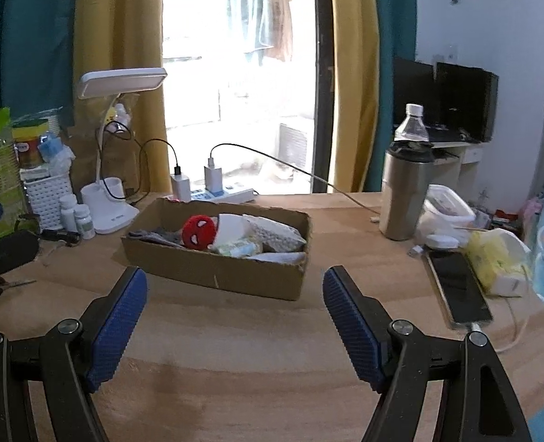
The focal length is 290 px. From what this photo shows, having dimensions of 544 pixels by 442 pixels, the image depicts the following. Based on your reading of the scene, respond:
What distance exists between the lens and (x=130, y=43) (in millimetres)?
529

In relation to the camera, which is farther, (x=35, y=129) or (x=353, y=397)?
(x=35, y=129)

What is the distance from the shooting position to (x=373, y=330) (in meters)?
0.081

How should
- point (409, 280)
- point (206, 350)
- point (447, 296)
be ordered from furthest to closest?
point (409, 280)
point (447, 296)
point (206, 350)

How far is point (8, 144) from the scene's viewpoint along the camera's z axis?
331mm

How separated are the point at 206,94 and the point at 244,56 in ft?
1.310

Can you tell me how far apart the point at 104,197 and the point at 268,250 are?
1.113 feet

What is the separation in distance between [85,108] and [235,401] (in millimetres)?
676

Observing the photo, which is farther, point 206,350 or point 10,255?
point 206,350

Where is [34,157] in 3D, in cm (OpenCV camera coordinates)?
(-43.5, -10.8, 38.2)

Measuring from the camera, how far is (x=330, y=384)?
10.11 inches

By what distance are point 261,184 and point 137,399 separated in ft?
6.758

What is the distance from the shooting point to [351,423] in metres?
0.214

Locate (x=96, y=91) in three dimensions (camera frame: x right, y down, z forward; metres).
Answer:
(-0.237, -0.175, 0.306)

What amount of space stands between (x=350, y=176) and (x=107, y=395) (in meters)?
1.116

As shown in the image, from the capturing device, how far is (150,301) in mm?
347

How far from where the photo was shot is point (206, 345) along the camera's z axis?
29.7 cm

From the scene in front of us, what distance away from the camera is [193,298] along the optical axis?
0.363 metres

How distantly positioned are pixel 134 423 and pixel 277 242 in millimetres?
279

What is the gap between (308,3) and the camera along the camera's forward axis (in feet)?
4.396

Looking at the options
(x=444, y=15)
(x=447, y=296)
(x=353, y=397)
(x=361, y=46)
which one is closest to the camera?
(x=353, y=397)

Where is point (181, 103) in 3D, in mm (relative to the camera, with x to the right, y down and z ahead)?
(-642, -844, 1860)

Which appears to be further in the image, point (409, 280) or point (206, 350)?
point (409, 280)
